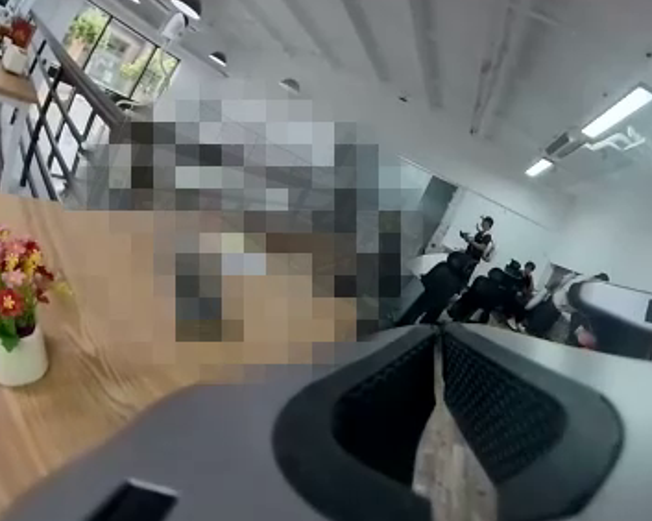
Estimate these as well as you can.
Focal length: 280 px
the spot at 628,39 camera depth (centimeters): 86.6
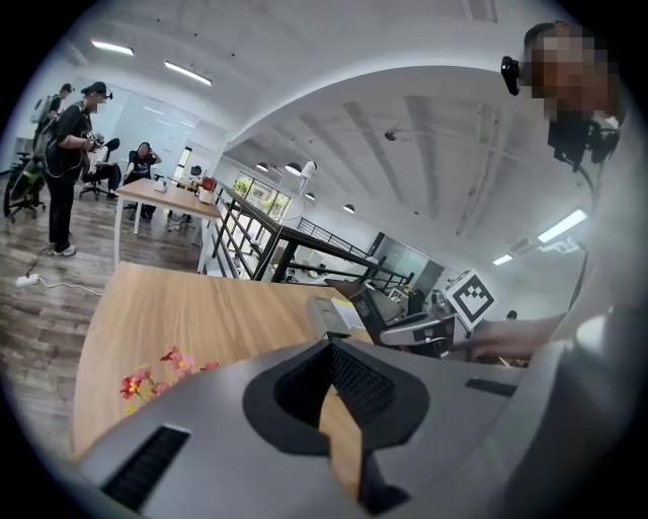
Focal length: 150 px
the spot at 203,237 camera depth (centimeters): 215.2
